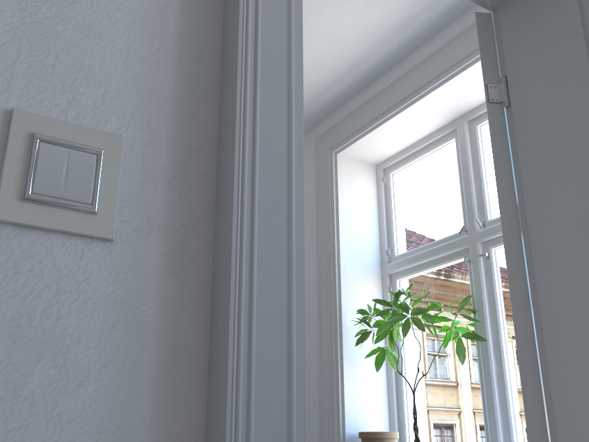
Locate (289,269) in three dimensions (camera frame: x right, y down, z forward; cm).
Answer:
(-1, 6, 73)

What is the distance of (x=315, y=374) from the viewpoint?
3.41 metres

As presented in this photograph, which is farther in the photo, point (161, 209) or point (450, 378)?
point (450, 378)

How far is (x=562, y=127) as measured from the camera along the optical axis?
136 cm

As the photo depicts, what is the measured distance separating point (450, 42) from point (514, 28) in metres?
1.47

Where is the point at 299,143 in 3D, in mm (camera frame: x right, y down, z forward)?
(7, -101, 806)

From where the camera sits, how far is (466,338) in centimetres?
286

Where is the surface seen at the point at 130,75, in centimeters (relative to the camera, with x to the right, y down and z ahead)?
(-20, -18, 75)

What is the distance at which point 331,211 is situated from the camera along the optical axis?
3.56m

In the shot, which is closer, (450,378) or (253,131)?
(253,131)

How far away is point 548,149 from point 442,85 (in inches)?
66.1

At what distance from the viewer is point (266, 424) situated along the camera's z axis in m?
0.66

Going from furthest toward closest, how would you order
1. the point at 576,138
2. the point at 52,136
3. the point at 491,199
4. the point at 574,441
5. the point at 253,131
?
the point at 491,199, the point at 576,138, the point at 574,441, the point at 253,131, the point at 52,136

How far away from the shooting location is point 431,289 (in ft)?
10.8

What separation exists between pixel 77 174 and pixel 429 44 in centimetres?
273

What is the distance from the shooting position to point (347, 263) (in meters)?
3.45

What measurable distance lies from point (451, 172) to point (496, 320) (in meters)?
0.86

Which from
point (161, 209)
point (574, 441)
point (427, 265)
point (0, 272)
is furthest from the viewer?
point (427, 265)

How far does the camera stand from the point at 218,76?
82 cm

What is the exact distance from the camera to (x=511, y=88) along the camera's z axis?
59.4 inches

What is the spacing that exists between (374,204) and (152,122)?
3.03 meters

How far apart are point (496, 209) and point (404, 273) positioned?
2.20 feet

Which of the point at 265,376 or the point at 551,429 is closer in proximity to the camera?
the point at 265,376
